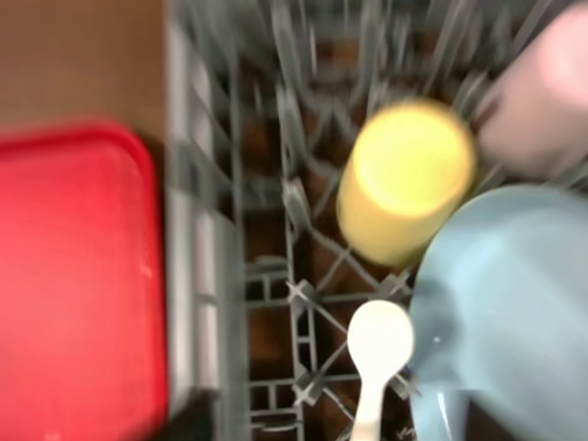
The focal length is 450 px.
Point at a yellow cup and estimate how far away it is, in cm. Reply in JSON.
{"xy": [405, 173], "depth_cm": 20.9}
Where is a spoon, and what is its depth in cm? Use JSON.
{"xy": [371, 371], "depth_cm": 23.1}
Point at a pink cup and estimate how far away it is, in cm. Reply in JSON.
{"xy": [573, 76], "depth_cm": 20.9}
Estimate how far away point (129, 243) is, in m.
0.330
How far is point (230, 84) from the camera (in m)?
0.324
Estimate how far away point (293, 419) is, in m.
0.292
